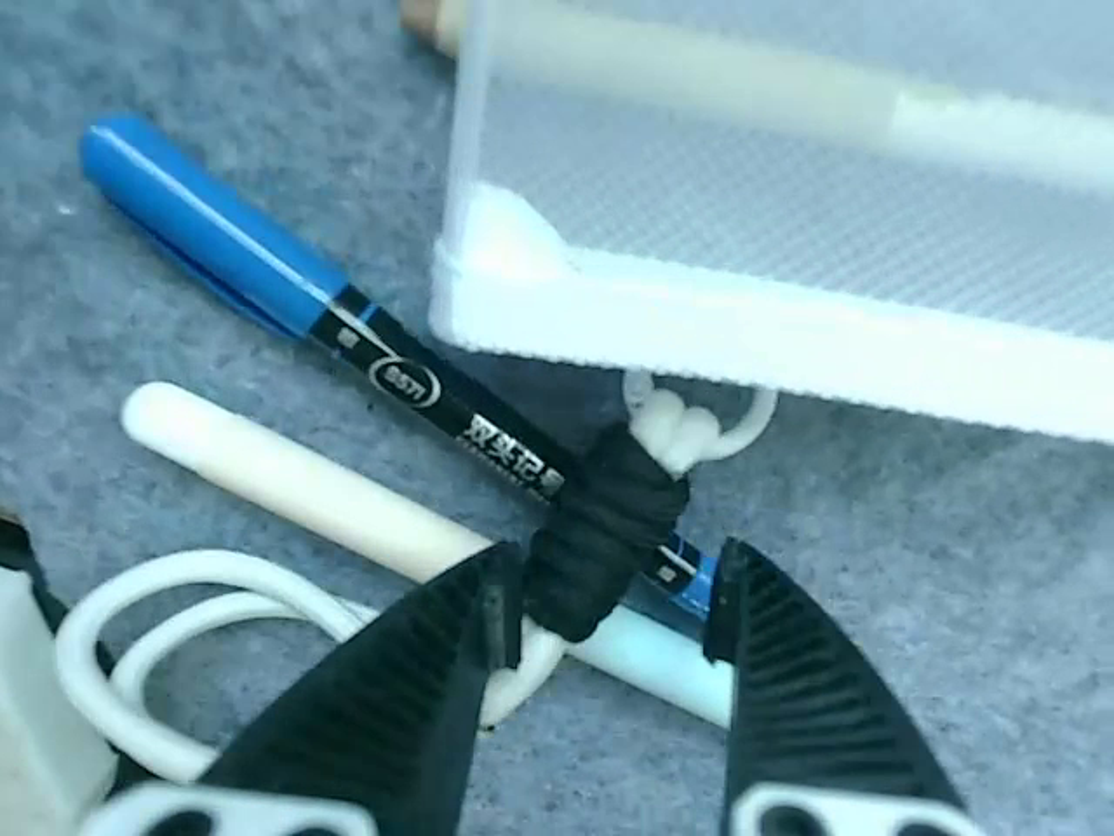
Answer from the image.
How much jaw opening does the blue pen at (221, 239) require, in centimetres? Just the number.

1.1

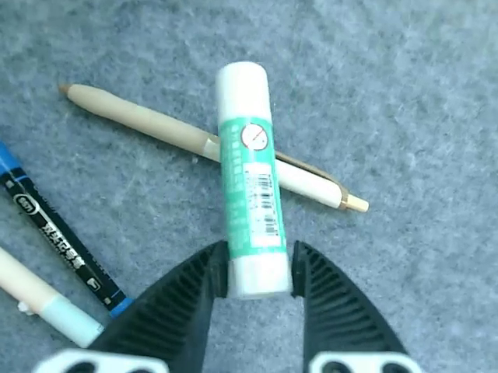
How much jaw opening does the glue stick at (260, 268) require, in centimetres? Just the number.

1.9

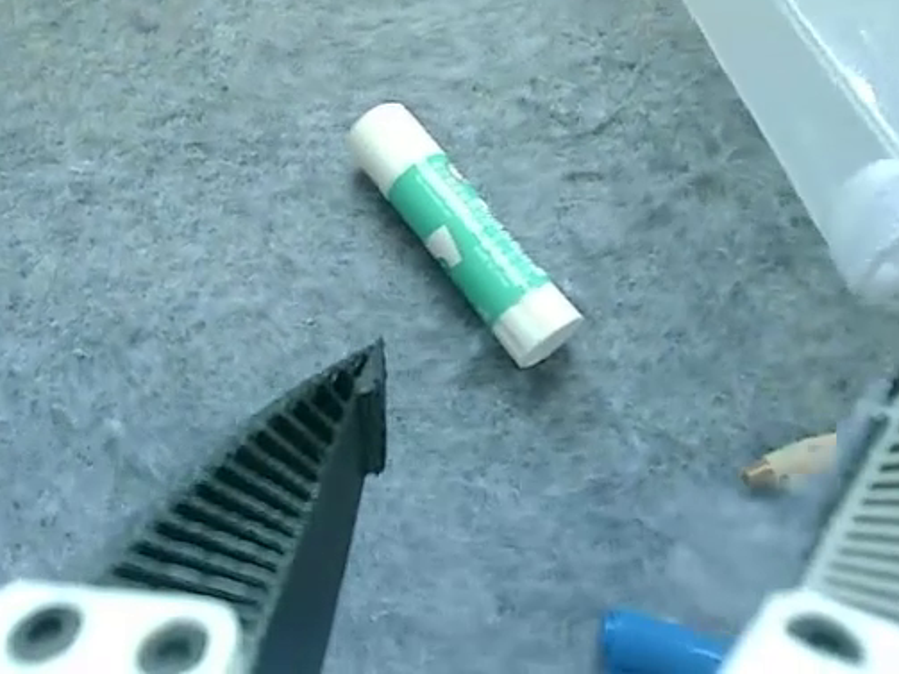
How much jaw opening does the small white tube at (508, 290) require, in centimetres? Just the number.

1.9

